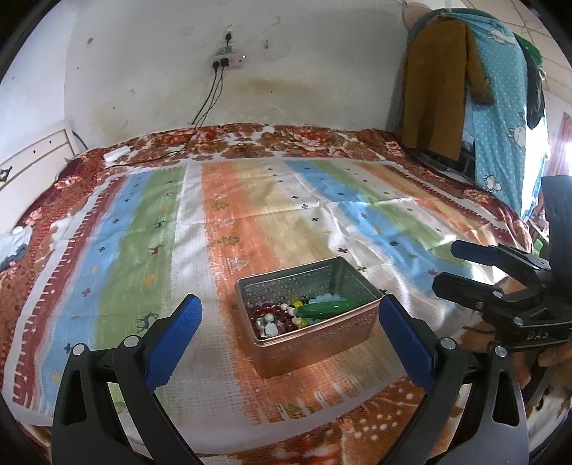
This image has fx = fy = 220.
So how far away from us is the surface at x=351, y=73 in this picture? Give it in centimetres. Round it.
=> 104 centimetres
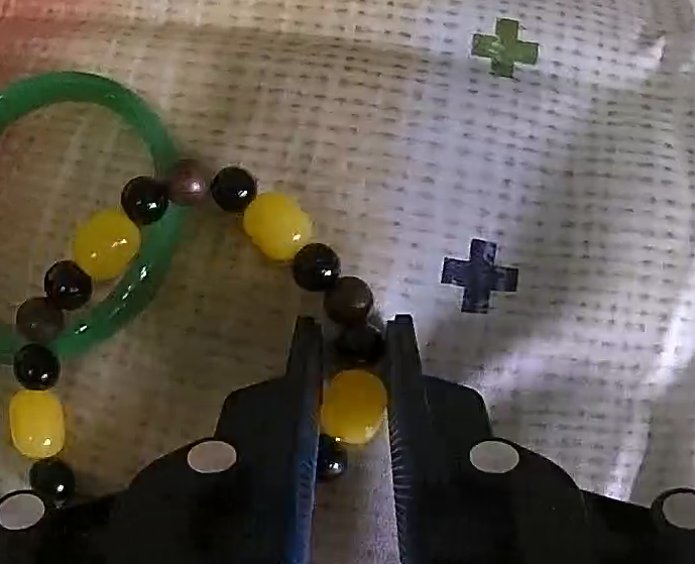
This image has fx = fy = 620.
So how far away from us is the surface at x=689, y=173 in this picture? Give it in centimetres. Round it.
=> 13 centimetres
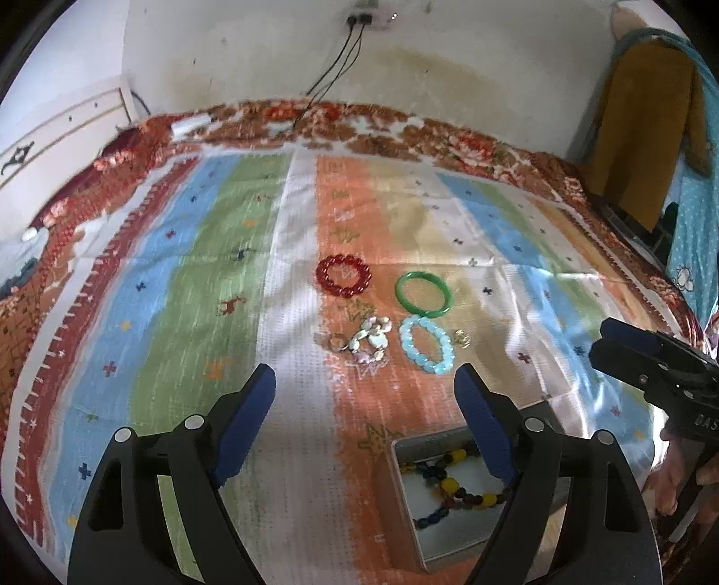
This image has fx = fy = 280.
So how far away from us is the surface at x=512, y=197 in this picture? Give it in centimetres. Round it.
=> 71 centimetres
